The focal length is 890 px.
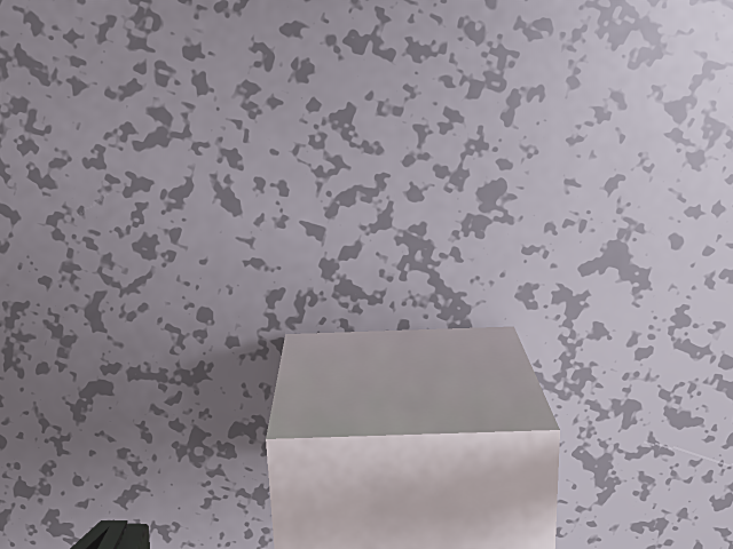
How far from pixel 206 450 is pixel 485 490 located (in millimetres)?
64

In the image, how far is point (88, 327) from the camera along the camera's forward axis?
6.48 inches

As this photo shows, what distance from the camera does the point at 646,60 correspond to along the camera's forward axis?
0.493 feet

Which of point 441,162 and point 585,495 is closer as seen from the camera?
point 441,162

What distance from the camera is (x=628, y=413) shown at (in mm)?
172

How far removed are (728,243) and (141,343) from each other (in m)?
0.108

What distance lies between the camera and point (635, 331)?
6.55 inches

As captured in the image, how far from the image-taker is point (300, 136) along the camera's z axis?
6.05 inches

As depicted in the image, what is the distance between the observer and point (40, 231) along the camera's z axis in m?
0.159

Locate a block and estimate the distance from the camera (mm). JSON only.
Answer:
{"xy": [411, 443], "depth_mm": 129}

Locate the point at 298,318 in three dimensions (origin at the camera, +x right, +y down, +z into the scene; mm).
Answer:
(-13, 8, 165)

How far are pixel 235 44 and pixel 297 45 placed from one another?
10mm

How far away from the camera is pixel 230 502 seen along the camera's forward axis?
177 mm

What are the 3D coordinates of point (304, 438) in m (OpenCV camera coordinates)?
(-0.009, 0.024, 0.129)

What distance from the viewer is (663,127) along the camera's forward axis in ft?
0.505

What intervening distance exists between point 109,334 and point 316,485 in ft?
0.185

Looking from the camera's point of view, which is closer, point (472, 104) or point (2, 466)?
point (472, 104)
